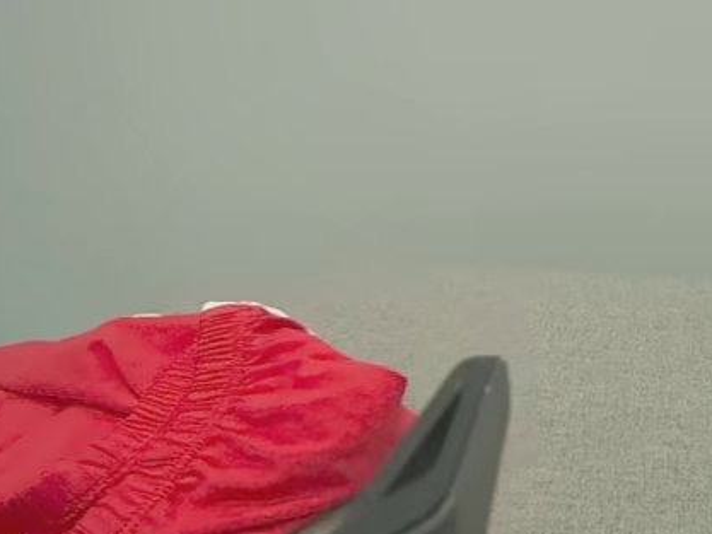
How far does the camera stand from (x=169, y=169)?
2.786 ft

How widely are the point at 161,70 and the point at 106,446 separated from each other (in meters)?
0.552

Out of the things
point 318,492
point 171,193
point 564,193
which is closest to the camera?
point 318,492

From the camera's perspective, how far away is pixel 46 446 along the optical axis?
0.331 metres

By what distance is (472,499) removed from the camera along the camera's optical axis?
0.087 metres

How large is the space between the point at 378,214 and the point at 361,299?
1.167 ft

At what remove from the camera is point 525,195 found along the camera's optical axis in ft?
2.491

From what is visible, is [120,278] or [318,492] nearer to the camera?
[318,492]

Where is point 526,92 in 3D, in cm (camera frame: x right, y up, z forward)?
(14.3, 15.0, 72.2)

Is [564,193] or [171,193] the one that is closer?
[564,193]

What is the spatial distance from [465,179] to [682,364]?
0.447m

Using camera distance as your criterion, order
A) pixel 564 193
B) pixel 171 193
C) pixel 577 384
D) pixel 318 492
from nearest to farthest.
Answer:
pixel 318 492, pixel 577 384, pixel 564 193, pixel 171 193

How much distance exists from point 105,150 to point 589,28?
44.5 centimetres

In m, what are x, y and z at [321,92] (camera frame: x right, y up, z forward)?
(-0.024, 0.148, 0.777)

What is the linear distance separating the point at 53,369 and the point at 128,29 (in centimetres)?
51.0

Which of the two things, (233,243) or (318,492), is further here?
(233,243)

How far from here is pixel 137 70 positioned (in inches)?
32.18

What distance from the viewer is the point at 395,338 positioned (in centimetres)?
40.8

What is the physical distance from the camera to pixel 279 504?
0.285 meters

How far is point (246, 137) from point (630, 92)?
1.115ft

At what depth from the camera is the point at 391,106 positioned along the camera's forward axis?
764 mm

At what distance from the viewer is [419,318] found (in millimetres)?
422

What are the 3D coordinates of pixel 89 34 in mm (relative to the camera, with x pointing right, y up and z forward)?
(-209, 191, 815)
